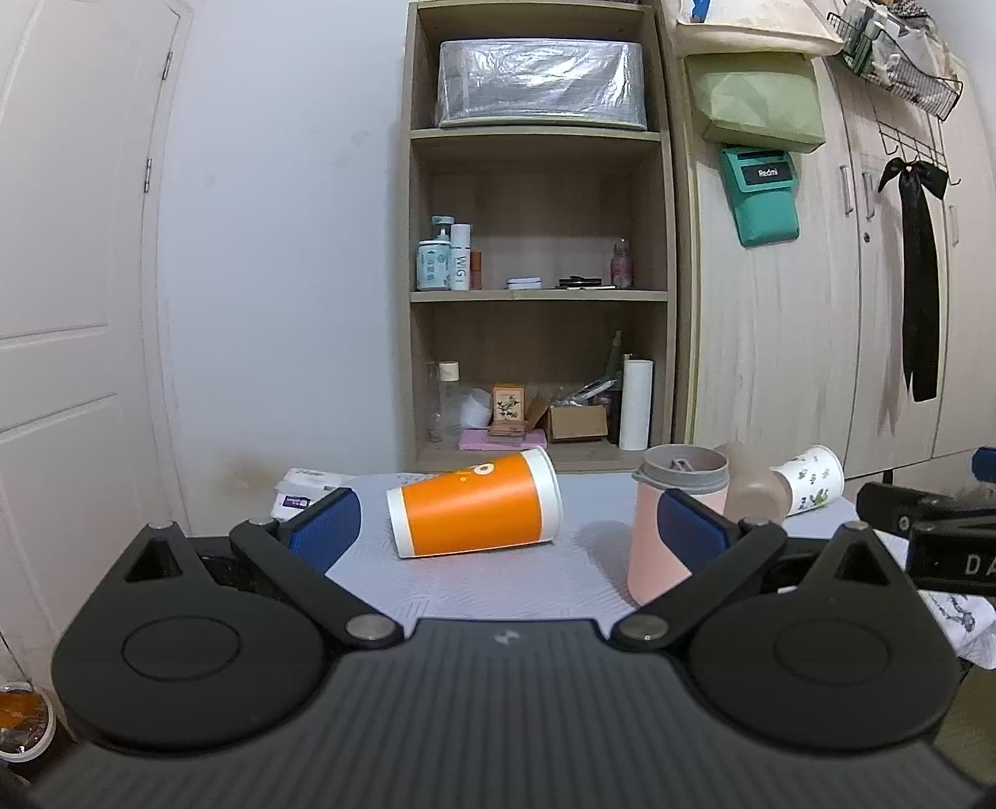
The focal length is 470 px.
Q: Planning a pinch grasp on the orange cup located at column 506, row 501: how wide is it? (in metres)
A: Roughly 0.068 metres
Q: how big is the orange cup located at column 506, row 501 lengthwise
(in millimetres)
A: Roughly 134 millimetres
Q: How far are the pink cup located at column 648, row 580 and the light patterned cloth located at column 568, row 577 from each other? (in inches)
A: Roughly 2.9 inches
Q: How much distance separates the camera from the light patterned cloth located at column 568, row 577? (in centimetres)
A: Roughly 34.0 centimetres
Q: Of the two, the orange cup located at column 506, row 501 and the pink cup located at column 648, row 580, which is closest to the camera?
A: The pink cup
